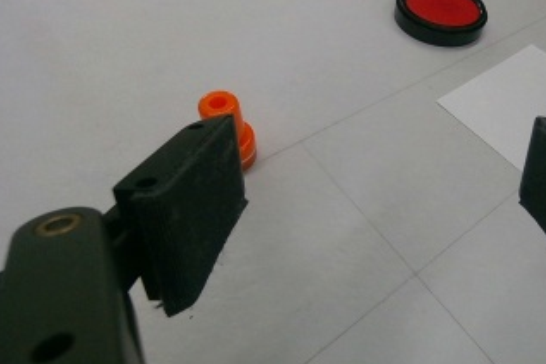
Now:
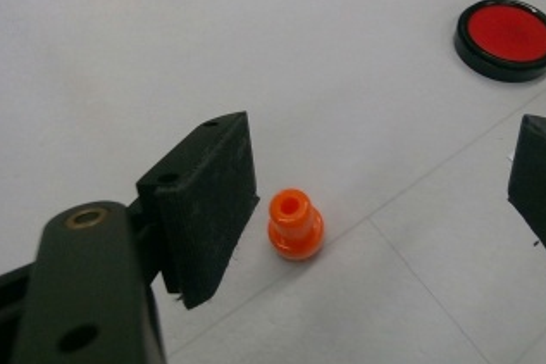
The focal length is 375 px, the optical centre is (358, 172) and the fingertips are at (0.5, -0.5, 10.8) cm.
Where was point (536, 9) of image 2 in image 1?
out of view
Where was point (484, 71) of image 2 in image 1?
[420, 37]
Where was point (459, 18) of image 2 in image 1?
out of view
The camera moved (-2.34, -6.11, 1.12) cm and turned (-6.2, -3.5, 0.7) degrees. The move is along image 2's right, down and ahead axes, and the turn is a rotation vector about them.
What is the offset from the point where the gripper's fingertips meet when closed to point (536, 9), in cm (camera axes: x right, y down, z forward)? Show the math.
Match in image 1: out of view, so can't triangulate
Depth ~ 25.8 cm
Right of the camera ~ 12.4 cm
Down from the camera ~ -11.3 cm
Offset = (right, down, depth) - fingertips = (12.4, -11.3, 25.8) - (0.5, -0.5, 10.8) = (11.9, -10.8, 15.0) cm
Would the fingertips close on that exact spot? no
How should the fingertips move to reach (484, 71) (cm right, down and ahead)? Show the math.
Match in image 1: (420, 37)
Lens distortion: small
Corrected for the turn = (420, 37) rotated by (6.2, 3.5, -0.7) degrees = (445, -14)
Shift in y = -14 - 71 = -85 px
Pixels from centre = -14 - 172 = -186 px
Depth = (focal length * move down - pixels from centre * move ahead) / shift = (375 * (-6.11) - (-186) * 1.12) / (-85) = (-2291.25 - (-208.32)) / (-85) = -2082.93 / (-85) = 24.5 cm
Right of the camera = (x - centre x) * depth / focal length = (484 - 358) * 24.5 / 375 = 8.2 cm
Down from the camera = (y - centre y) * depth / focal length = (71 - 172) * 24.5 / 375 = -6.6 cm
Offset = (right, down, depth) - fingertips = (8.2, -6.6, 24.5) - (0.5, -0.5, 10.8) = (7.7, -6.1, 13.7) cm
Would the fingertips close on that exact spot? no
